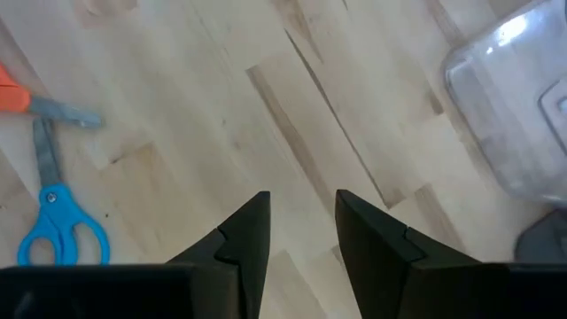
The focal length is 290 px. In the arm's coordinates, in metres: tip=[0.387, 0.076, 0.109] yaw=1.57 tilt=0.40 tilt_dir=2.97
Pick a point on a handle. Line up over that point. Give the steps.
Handle: at (14, 94)
Where the gripper would land: (285, 186)
Gap right in the picture ≈ -0.188 m
Gap up in the picture ≈ 0.064 m
Picture right, in the arm's axes = (cos(yaw), sin(yaw)) = (cos(1.57), sin(1.57)) = (0.001, 1.000)
Picture up, in the arm's axes = (-sin(yaw), cos(yaw)) = (-1.000, 0.001)
Move = gap right * picture right + gap up * picture up = -0.188 * (0.001, 1.000) + 0.064 * (-1.000, 0.001) = (-0.064, -0.188) m
Goal = tip + move = (0.387, 0.076) + (-0.064, -0.188) = (0.323, -0.112) m
Length of the move = sqrt((-0.064)^2 + (-0.188)^2) = 0.199 m
Lined up before the move (within 0.02 m)? 0.199 >= 0.02, so no
